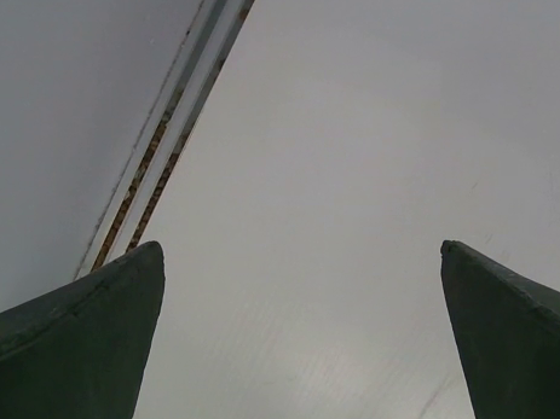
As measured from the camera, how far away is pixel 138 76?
361 mm

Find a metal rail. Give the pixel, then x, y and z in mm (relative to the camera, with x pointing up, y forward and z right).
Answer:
[202, 63], at (109, 352, -57)

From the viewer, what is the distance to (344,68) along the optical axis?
11.55 inches

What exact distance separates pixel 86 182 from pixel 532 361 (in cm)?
35.4

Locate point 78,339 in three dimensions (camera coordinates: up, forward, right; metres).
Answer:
(-0.026, 0.097, -0.040)

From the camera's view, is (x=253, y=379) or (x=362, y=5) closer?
(x=362, y=5)

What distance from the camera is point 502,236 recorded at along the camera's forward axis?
0.265 metres

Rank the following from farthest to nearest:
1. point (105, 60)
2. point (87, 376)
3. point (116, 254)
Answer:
point (116, 254) > point (105, 60) > point (87, 376)

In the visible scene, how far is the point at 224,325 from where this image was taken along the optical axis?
12.84 inches

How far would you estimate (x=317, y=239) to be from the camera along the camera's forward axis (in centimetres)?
30.2

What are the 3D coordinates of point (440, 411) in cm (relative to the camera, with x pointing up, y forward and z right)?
(-12.2, 28.0, 9.7)

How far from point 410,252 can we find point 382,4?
6.09 inches

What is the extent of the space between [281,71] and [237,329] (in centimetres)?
17.5

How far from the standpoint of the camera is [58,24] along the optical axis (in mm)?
281

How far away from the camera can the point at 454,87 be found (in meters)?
0.272

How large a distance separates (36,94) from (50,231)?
119mm

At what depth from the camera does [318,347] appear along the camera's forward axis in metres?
0.304

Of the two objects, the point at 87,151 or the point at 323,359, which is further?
the point at 87,151
